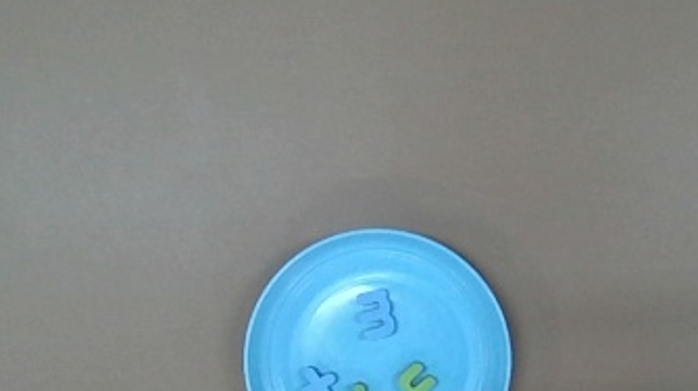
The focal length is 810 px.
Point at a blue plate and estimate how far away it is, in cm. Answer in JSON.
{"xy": [301, 319], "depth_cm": 62.1}
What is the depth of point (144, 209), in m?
0.62
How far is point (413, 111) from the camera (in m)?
0.62
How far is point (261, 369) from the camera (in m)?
0.61
